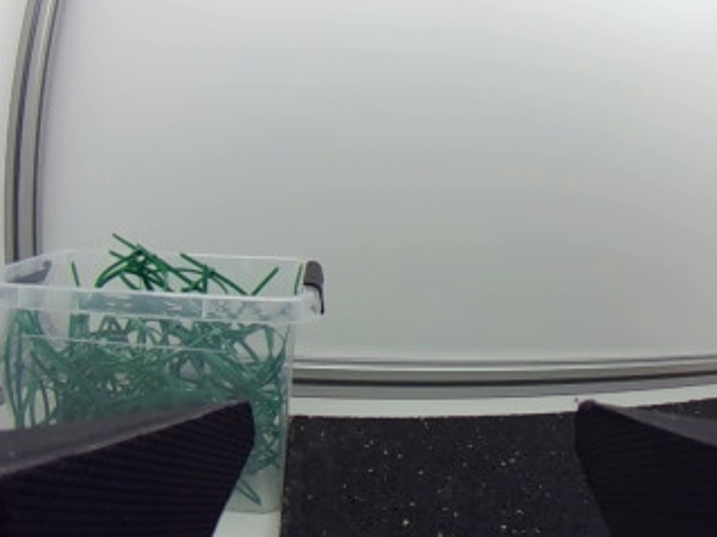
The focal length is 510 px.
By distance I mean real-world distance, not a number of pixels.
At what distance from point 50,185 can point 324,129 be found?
0.371m

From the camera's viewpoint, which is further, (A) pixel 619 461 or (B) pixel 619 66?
(B) pixel 619 66

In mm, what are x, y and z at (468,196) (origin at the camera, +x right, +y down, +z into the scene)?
(137, -91, 623)

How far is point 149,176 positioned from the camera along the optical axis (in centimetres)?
59.1

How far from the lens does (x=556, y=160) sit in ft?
2.042

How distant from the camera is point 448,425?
0.507 metres

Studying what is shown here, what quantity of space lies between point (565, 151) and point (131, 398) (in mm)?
577

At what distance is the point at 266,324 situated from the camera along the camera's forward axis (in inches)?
12.40

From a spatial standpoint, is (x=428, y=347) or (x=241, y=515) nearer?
(x=241, y=515)

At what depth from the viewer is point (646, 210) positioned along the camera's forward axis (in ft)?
2.106

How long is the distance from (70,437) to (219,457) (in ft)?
0.114

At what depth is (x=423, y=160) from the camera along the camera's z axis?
0.612 metres

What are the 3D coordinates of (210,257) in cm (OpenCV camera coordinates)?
(-14.6, -1.1, 48.5)

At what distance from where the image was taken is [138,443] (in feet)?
0.215

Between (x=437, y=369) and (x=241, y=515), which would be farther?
(x=437, y=369)

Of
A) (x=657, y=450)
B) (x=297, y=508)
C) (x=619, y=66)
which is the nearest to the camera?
(x=657, y=450)

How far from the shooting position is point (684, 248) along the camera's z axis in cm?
65.6

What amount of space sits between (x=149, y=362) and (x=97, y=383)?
0.161 ft

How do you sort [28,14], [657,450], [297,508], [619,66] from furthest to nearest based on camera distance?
[619,66], [28,14], [297,508], [657,450]

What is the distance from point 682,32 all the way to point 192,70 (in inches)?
27.60

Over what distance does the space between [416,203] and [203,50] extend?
33.0cm

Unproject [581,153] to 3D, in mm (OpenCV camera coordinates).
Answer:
(294, -156, 623)

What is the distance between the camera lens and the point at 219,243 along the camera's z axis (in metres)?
0.612
